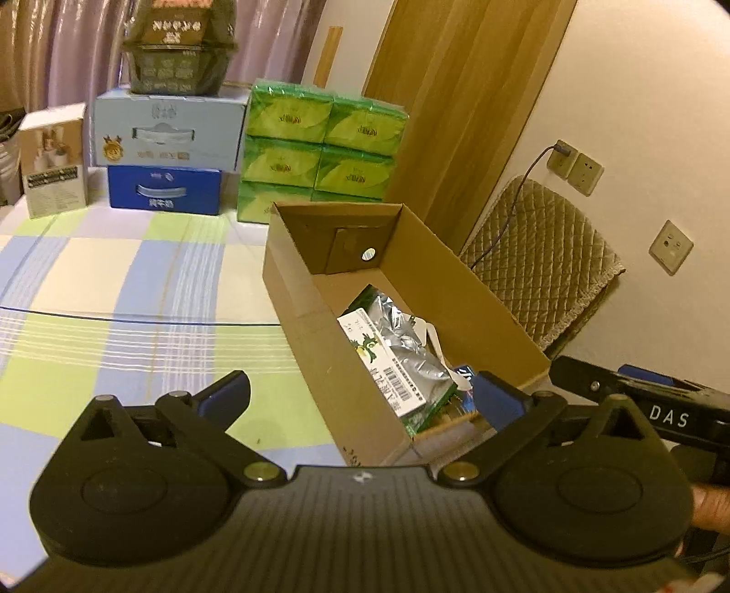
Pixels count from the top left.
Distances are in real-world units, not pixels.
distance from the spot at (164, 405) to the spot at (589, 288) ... 76.6 centimetres
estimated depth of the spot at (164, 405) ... 8.0 centimetres
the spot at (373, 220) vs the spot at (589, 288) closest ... the spot at (373, 220)
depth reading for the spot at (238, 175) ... 54.4 centimetres
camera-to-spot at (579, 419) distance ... 7.6 centimetres
